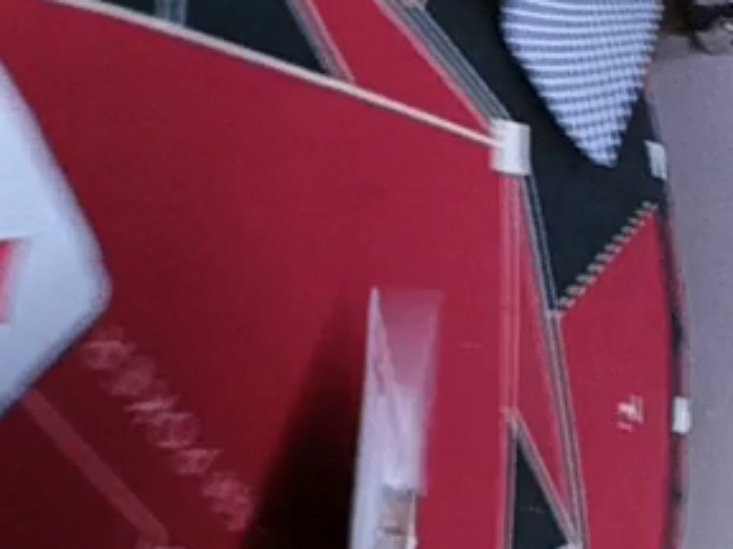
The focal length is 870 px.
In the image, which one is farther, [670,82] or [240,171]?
[670,82]

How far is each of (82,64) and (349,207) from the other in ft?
0.189

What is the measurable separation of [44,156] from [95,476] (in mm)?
42

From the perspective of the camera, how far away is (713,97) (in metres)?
0.362

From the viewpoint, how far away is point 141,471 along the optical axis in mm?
114

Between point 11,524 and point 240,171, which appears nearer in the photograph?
point 11,524

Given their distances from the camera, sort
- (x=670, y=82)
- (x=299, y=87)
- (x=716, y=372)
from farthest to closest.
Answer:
(x=716, y=372), (x=670, y=82), (x=299, y=87)

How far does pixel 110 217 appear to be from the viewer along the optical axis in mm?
111

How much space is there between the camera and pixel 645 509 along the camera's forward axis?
0.272 m

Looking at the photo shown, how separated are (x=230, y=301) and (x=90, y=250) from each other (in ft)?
0.086

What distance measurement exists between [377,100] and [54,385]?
0.083m

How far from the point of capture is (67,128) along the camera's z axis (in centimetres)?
10.6

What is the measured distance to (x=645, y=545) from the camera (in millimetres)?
272

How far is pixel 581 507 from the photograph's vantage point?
228 millimetres

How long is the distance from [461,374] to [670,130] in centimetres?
17.4

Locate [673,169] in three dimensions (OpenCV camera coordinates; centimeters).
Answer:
(11.3, -4.0, 30.5)

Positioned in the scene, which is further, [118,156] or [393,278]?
[393,278]

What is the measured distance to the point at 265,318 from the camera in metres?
0.134

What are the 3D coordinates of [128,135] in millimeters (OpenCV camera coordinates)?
(-32, -19, 114)

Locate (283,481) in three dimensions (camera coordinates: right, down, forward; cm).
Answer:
(-1.3, 3.3, 13.6)

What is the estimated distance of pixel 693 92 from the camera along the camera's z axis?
0.338 meters

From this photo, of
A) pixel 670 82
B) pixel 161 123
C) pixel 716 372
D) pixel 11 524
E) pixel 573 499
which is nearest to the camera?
pixel 11 524

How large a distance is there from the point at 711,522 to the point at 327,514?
26.9 centimetres
